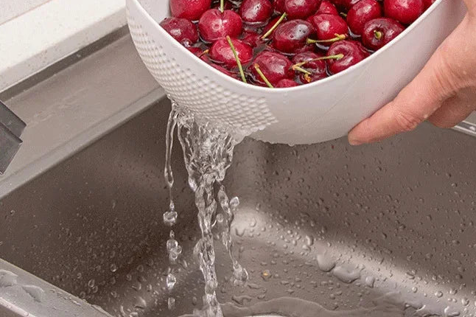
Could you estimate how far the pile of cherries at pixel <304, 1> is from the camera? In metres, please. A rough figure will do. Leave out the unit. 0.83
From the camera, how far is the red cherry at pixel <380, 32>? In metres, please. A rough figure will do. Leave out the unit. 0.80
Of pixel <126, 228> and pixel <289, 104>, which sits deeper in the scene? pixel <126, 228>
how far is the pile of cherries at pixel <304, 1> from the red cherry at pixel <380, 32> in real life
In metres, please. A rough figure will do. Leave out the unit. 0.05
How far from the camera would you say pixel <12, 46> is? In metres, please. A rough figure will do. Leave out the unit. 0.96
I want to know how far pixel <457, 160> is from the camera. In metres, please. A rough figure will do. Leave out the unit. 0.98
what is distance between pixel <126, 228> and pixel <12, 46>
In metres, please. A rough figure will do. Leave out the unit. 0.15
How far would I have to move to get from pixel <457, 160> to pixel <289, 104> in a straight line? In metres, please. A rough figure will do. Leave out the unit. 0.26
